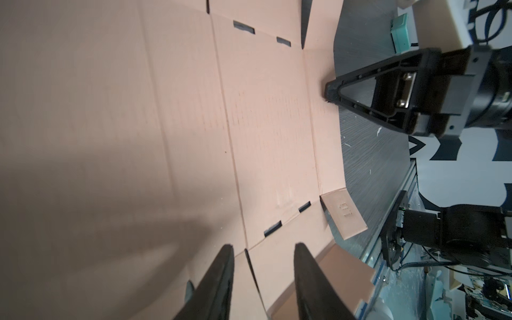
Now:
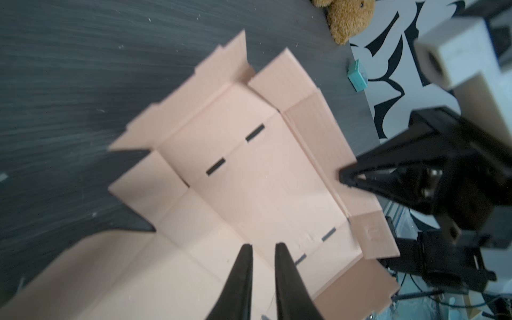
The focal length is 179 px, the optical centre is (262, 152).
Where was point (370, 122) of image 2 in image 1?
hidden
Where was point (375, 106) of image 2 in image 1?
hidden
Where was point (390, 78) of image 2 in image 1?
hidden
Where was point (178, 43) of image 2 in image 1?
out of view
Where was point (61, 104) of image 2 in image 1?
out of view
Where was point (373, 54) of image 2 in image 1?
hidden
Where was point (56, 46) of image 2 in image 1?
out of view
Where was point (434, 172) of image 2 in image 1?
moved
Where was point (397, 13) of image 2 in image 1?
out of view
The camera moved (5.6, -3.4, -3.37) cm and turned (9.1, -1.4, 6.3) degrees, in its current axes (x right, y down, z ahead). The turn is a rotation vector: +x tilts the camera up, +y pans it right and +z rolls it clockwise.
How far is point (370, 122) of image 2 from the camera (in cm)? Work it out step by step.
Match in image 1: hidden, so can't triangulate
Depth by eye: about 54.7 cm
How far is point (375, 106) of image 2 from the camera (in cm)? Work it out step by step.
Match in image 1: hidden, so can't triangulate
Depth by eye: about 61.6 cm
